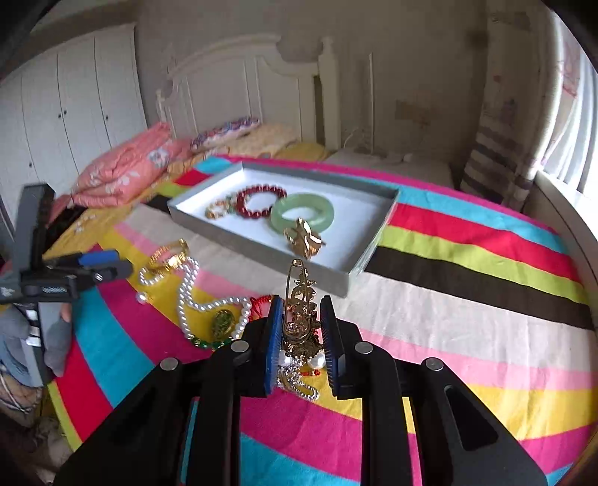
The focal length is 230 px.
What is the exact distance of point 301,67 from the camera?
0.846 meters

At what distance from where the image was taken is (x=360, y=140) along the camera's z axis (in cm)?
93.5

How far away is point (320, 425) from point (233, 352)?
9.6 cm

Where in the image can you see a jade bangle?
(302,213)

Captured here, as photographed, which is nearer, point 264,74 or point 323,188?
point 323,188

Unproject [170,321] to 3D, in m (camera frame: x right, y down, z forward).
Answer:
(-0.123, 0.070, 0.184)

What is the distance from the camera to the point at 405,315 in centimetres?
17.3

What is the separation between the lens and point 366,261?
8.07 inches

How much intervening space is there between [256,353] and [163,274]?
0.697ft

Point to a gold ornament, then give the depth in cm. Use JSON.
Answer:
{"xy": [304, 239], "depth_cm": 22.5}

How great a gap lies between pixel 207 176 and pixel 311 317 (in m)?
0.448

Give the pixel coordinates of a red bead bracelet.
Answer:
[261,202]

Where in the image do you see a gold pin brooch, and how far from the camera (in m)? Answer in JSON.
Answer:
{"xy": [299, 299], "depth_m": 0.123}

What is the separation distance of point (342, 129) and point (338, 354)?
44.47 inches

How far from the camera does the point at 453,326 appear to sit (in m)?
0.156

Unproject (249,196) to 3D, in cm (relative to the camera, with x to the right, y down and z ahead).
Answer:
(-7.7, -7.5, 33.2)

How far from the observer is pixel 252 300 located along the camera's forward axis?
0.641ft

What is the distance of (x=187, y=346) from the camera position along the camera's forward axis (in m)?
0.165

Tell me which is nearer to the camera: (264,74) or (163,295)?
(163,295)

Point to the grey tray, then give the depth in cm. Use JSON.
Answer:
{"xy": [261, 251], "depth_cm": 21.8}

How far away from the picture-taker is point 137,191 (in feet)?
2.920

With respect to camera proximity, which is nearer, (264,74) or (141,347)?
(141,347)
